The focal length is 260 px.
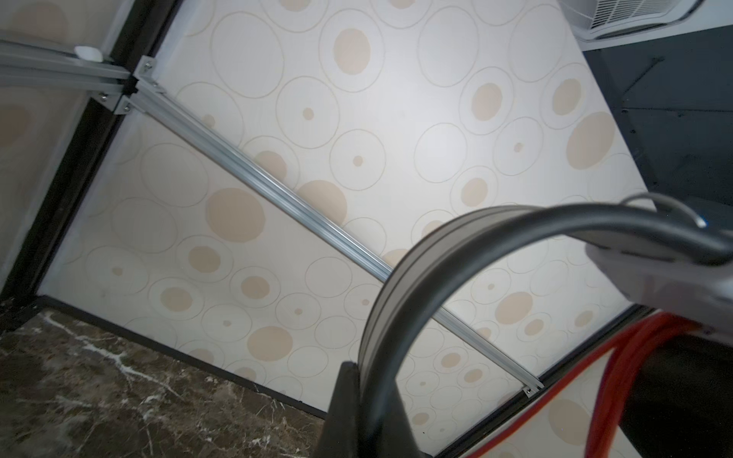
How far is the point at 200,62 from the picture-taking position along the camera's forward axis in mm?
381

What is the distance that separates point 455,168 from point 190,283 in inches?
22.79

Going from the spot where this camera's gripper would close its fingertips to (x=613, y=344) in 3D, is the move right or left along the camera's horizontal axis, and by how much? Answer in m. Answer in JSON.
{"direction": "right", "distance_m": 0.128}

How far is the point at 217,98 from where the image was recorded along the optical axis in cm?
40.3

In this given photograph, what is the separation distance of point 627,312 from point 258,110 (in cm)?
108.2

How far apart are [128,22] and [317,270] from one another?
452 millimetres

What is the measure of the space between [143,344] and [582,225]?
2.347 ft

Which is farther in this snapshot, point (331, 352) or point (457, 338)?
point (457, 338)

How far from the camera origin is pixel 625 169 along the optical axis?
56.0cm

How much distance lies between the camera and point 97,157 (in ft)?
1.30

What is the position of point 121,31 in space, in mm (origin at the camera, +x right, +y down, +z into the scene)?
(-311, -239, 330)

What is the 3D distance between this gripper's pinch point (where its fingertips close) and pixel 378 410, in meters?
0.03

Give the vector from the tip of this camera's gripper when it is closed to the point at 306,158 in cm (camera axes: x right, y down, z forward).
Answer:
(-10.1, -16.9, 36.5)

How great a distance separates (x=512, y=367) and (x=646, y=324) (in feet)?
2.58

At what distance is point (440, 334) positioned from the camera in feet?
2.28

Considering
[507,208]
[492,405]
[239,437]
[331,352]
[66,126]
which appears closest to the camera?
[507,208]

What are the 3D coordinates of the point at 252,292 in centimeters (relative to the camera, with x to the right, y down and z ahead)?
(-24.1, 12.9, 55.9)

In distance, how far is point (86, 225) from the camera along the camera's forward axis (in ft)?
1.48

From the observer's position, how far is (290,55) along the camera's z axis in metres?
0.39

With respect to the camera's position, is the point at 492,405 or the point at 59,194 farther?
the point at 492,405

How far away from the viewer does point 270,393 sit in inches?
25.35

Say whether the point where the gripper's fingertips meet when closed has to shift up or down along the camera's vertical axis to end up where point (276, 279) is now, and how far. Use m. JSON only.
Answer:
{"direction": "down", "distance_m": 0.051}

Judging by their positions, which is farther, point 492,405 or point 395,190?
point 492,405

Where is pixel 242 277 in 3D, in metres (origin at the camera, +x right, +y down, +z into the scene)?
(-0.254, 0.096, 0.540)

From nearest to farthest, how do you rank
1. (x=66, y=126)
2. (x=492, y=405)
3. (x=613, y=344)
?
1. (x=613, y=344)
2. (x=66, y=126)
3. (x=492, y=405)

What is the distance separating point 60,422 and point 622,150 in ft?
3.58

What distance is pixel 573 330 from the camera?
29.86 inches
